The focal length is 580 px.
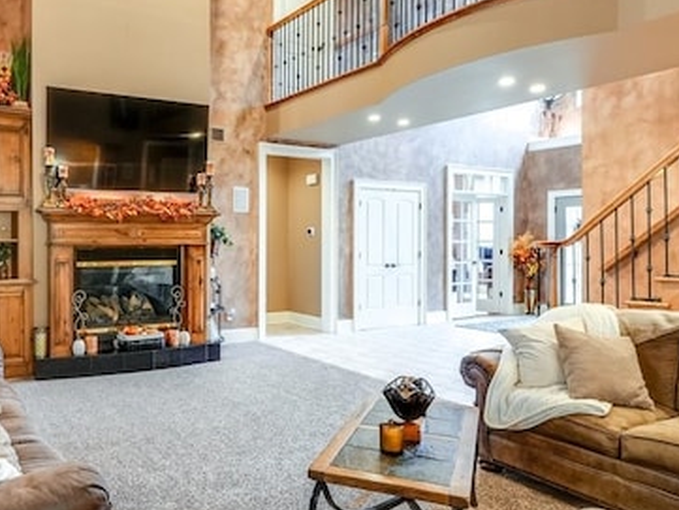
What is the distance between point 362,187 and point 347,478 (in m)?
6.56

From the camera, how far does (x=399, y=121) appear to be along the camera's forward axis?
6597mm

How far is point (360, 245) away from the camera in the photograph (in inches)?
327

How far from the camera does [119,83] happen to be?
5658 mm

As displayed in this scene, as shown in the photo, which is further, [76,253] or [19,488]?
[76,253]

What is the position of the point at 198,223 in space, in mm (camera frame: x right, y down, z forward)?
(-1513, -342, 6005)

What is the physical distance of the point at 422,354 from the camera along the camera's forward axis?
6808mm

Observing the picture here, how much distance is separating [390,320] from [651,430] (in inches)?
231

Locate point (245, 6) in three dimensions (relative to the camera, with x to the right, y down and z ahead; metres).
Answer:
(-1.22, -3.17, 7.32)

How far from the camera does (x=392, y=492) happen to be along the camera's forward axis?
200cm

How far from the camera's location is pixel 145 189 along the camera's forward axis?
19.0ft

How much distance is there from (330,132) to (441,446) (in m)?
5.23

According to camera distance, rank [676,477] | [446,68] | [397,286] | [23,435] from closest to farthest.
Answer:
[23,435], [676,477], [446,68], [397,286]

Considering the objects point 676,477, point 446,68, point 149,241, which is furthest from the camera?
point 149,241

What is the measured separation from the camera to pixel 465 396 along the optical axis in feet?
16.8

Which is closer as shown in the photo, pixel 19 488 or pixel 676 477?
pixel 19 488

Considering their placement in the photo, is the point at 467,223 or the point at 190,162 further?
the point at 467,223

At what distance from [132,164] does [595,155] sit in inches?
187

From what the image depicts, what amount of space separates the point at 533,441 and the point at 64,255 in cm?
420

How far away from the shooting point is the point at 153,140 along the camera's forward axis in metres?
5.82

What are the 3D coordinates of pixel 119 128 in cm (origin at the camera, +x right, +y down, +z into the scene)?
(-223, -128, 559)

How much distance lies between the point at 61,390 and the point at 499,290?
25.4 ft

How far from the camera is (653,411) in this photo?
3.19 metres
